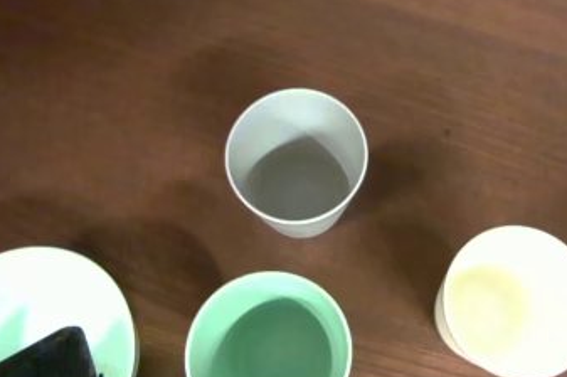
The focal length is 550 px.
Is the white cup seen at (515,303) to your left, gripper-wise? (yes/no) No.
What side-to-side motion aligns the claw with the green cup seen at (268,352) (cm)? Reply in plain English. 5.7cm left or so.
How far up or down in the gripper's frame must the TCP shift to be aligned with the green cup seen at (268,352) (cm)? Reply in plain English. It's 17.8cm down in the gripper's frame.
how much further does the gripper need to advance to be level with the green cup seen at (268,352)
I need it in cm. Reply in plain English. It's 17.6cm.
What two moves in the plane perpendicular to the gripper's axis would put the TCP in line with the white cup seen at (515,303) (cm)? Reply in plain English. Move 9.8cm right and 16.2cm down.
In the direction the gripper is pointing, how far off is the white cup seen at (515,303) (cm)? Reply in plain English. 20.1cm forward.
